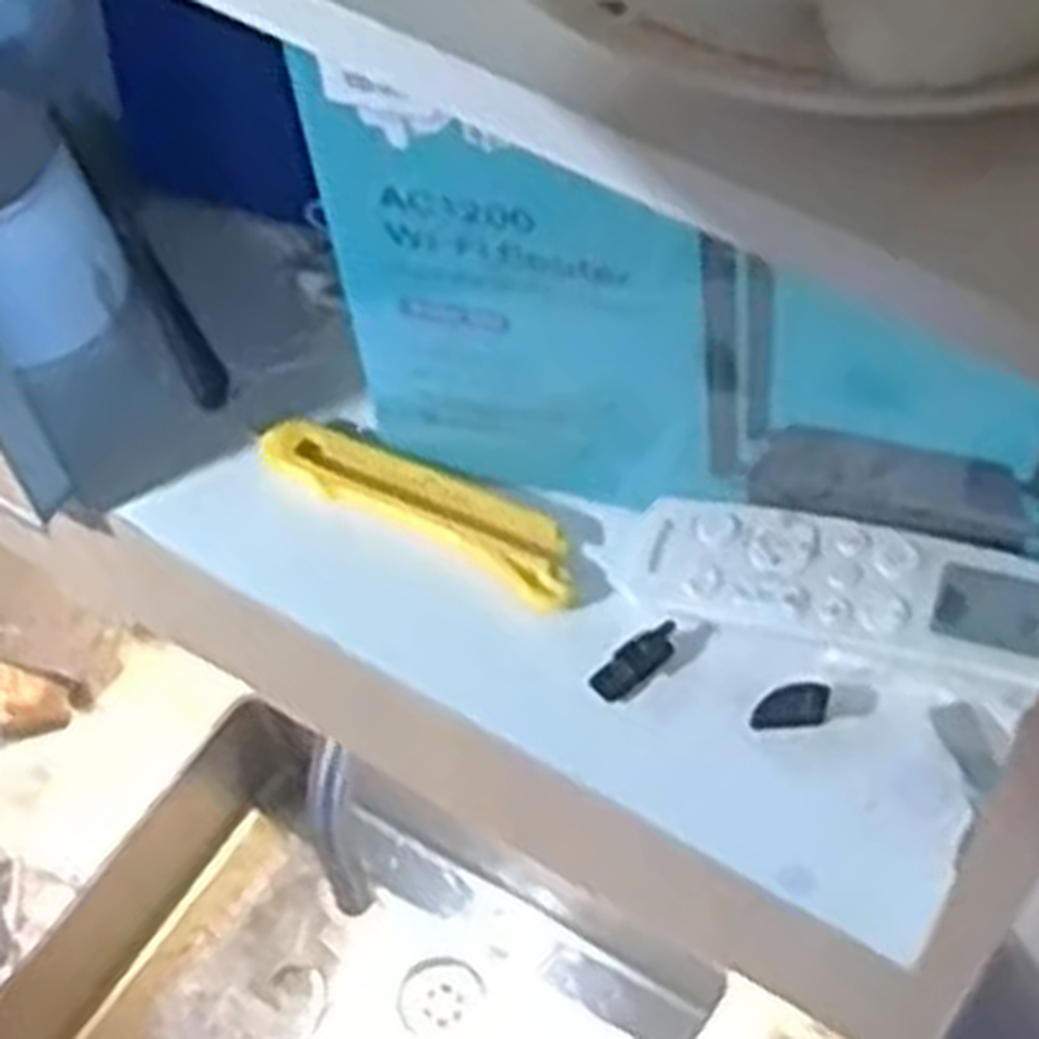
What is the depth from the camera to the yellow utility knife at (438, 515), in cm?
66.4
